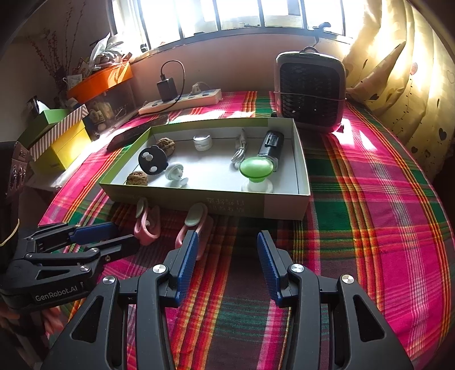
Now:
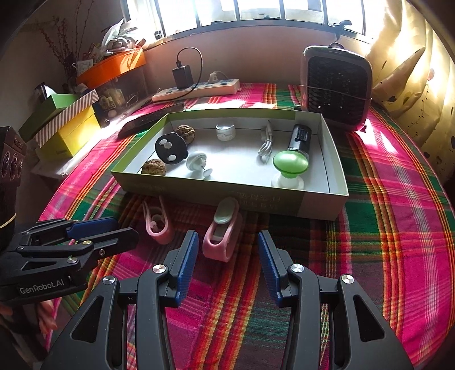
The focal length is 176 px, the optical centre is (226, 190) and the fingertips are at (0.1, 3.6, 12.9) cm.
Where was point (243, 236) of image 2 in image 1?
[214, 237]
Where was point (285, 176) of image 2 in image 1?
[252, 181]
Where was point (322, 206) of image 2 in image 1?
[286, 207]
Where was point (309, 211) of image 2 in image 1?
[275, 212]
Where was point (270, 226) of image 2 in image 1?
[238, 228]
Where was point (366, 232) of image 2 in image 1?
[337, 229]
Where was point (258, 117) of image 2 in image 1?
[233, 126]
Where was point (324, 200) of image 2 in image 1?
[287, 201]
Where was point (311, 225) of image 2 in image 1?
[278, 225]
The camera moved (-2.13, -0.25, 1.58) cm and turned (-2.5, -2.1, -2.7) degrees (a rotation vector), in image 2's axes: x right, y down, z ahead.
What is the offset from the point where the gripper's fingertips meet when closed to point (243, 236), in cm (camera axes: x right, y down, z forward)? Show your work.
Match in image 1: (214, 237)
Lens distortion: too large to triangulate
Estimated depth ≈ 13.9 cm
Right of the camera = (x − centre x) × depth / focal length = (243 − 226) × 13.9 / 176 = 1.3 cm
Down from the camera = (y − centre y) × depth / focal length = (236 − 190) × 13.9 / 176 = 3.6 cm
Offset = (right, down, depth) − fingertips = (1.3, 3.6, 13.9) − (0.1, 3.6, 12.9) = (1.2, 0.0, 1.0) cm
Between the fingers? maybe
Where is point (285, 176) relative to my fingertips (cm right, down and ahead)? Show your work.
Match in image 1: (252, 181)
Lens distortion: too large to triangulate
Estimated depth ≈ 15.0 cm
Right of the camera ≈ 5.3 cm
Down from the camera ≈ -1.3 cm
Offset = (right, down, depth) − fingertips = (5.3, -1.3, 15.0) − (0.1, 3.6, 12.9) = (5.2, -4.9, 2.1) cm
Between the fingers? no
